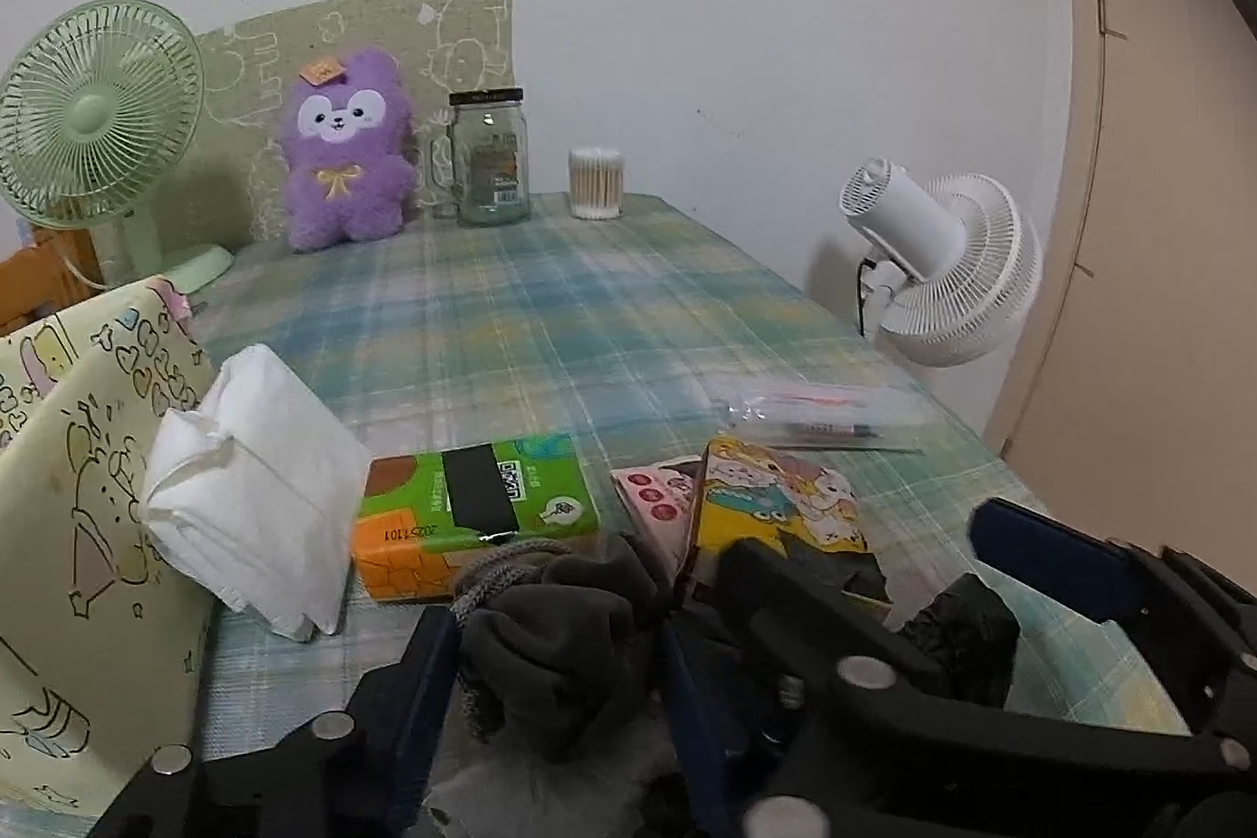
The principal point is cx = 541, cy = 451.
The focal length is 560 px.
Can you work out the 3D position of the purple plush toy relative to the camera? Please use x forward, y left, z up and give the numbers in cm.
(43.8, 19.9, 33.9)
